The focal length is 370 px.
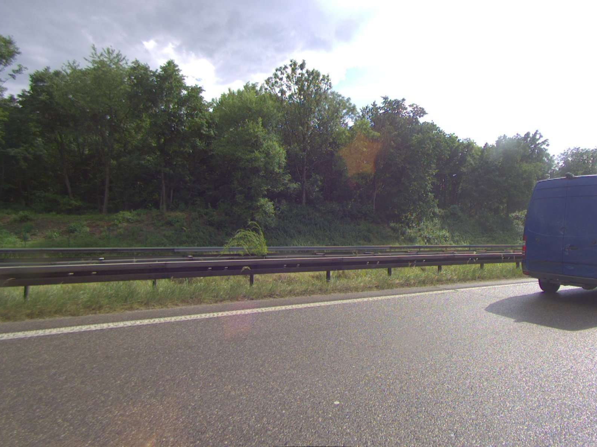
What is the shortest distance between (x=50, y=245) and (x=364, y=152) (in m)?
32.3

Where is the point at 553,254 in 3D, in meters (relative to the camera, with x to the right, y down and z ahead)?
(5.11, 0.60, 7.11)

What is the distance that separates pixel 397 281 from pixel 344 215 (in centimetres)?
3325

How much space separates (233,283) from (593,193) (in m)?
7.13

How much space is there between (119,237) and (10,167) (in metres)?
27.8

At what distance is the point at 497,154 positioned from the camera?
5506 centimetres

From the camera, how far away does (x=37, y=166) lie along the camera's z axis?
4798 cm

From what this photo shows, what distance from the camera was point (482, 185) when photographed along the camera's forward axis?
53749mm

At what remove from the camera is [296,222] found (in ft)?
124

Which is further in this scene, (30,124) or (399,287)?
(30,124)

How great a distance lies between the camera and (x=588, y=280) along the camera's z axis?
21.7 ft

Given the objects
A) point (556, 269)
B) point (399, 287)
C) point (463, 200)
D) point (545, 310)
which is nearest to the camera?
point (545, 310)

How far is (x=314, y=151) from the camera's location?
4934 cm

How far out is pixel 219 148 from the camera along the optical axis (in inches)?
1302

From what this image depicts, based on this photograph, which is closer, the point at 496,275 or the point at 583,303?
the point at 583,303

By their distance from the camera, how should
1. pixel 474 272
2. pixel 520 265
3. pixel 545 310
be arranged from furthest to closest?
pixel 474 272
pixel 520 265
pixel 545 310

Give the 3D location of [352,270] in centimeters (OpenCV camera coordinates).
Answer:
(154, 129, 1035)

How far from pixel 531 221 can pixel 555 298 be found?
5.32 feet

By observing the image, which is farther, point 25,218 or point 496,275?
point 25,218

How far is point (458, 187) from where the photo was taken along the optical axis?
64.0m

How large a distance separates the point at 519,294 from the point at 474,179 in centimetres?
5459

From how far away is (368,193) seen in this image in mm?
46786

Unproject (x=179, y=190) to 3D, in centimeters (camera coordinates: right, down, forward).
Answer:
(-1355, -357, 4272)
